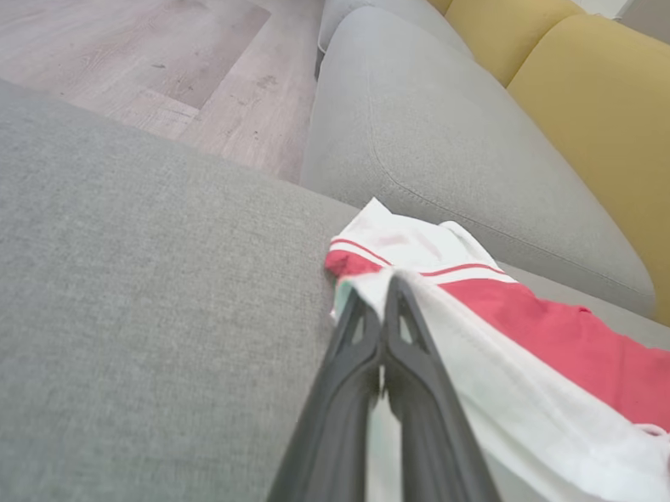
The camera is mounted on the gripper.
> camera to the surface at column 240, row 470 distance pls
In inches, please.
It's 5.7 inches away.
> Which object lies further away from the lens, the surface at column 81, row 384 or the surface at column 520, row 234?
I think the surface at column 520, row 234.
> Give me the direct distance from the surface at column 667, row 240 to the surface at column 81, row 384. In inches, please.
33.9 inches or so.
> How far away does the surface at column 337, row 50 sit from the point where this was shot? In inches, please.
Roughly 42.2 inches.
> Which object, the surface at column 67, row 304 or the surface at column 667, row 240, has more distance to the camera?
The farther one is the surface at column 667, row 240.
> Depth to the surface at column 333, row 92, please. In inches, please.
I'd estimate 32.8 inches.
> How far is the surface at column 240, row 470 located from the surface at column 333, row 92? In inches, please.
I get 31.2 inches.
